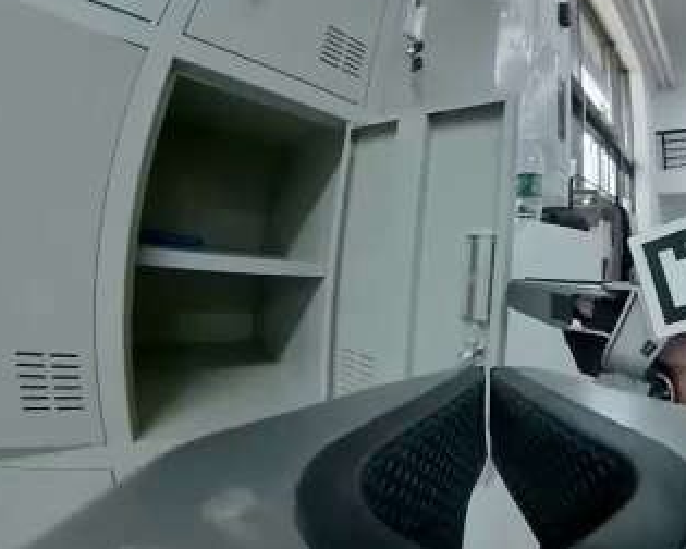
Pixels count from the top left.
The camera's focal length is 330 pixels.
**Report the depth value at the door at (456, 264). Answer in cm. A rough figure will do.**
approximately 33 centimetres

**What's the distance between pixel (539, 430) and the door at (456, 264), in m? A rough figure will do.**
approximately 0.27 metres

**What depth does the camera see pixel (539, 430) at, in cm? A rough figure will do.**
approximately 8 centimetres

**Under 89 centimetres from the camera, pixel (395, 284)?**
yes

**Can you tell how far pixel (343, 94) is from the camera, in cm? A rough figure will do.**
approximately 44 centimetres

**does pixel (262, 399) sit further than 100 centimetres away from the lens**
no

